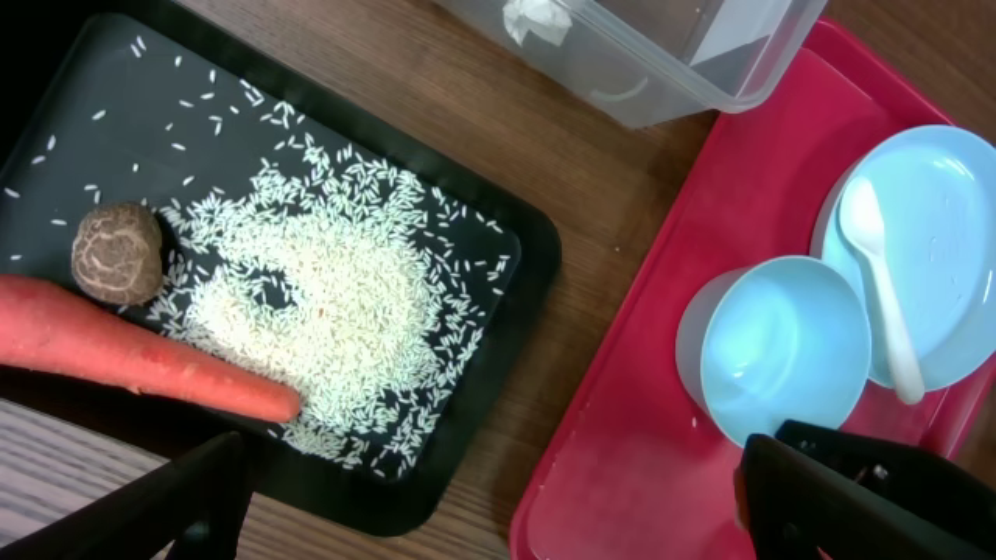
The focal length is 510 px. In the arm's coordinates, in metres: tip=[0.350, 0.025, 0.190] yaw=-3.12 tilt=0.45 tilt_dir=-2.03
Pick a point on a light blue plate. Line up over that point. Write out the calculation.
Light blue plate: at (928, 168)
Where the gripper would land: (419, 320)
Gap right in the picture ≈ 0.364 m
Gap up in the picture ≈ 0.102 m
Picture right, in the arm's axes = (cos(yaw), sin(yaw)) = (cos(-3.12), sin(-3.12)) = (-1.000, -0.022)
Picture up, in the arm's axes = (-sin(yaw), cos(yaw)) = (0.022, -1.000)
Move = gap right · picture right + gap up · picture up = 0.364 · (-1.000, -0.022) + 0.102 · (0.022, -1.000) = (-0.362, -0.110) m
New position = tip + move = (0.350, 0.025) + (-0.362, -0.110) = (-0.012, -0.085) m
Distance to move = √((-0.362)² + (-0.110)²) = 0.378 m
Lined up before the move (within 0.02 m)? 0.378 ≥ 0.02, so no
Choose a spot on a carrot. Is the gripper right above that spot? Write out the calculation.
Carrot: at (64, 339)
Where the gripper would land: (419, 320)
Gap right in the picture ≈ -0.158 m
Gap up in the picture ≈ -0.002 m
Picture right, in the arm's axes = (cos(yaw), sin(yaw)) = (cos(-3.12), sin(-3.12)) = (-1.000, -0.022)
Picture up, in the arm's axes = (-sin(yaw), cos(yaw)) = (0.022, -1.000)
Move = gap right · picture right + gap up · picture up = -0.158 · (-1.000, -0.022) + (-0.002) · (0.022, -1.000) = (0.158, 0.005) m
New position = tip + move = (0.350, 0.025) + (0.158, 0.005) = (0.508, 0.030) m
Distance to move = √(0.158² + 0.005²) = 0.158 m
Lined up (within 0.02 m)? 0.158 ≥ 0.02, so no
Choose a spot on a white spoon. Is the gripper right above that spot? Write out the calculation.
White spoon: at (862, 224)
Where the gripper would land: (419, 320)
Gap right in the picture ≈ 0.303 m
Gap up in the picture ≈ 0.060 m
Picture right, in the arm's axes = (cos(yaw), sin(yaw)) = (cos(-3.12), sin(-3.12)) = (-1.000, -0.022)
Picture up, in the arm's axes = (-sin(yaw), cos(yaw)) = (0.022, -1.000)
Move = gap right · picture right + gap up · picture up = 0.303 · (-1.000, -0.022) + 0.060 · (0.022, -1.000) = (-0.302, -0.067) m
New position = tip + move = (0.350, 0.025) + (-0.302, -0.067) = (0.048, -0.042) m
Distance to move = √((-0.302)² + (-0.067)²) = 0.309 m
Lined up (within 0.02 m)? 0.309 ≥ 0.02, so no
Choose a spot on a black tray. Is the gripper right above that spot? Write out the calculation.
Black tray: at (382, 506)
Where the gripper would land: (419, 320)
Gap right in the picture ≈ -0.021 m
Gap up in the picture ≈ -0.106 m
Picture right, in the arm's axes = (cos(yaw), sin(yaw)) = (cos(-3.12), sin(-3.12)) = (-1.000, -0.022)
Picture up, in the arm's axes = (-sin(yaw), cos(yaw)) = (0.022, -1.000)
Move = gap right · picture right + gap up · picture up = -0.021 · (-1.000, -0.022) + (-0.106) · (0.022, -1.000) = (0.019, 0.106) m
New position = tip + move = (0.350, 0.025) + (0.019, 0.106) = (0.369, 0.131) m
Distance to move = √(0.019² + 0.106²) = 0.108 m
Lined up (within 0.02 m)? 0.108 ≥ 0.02, so no
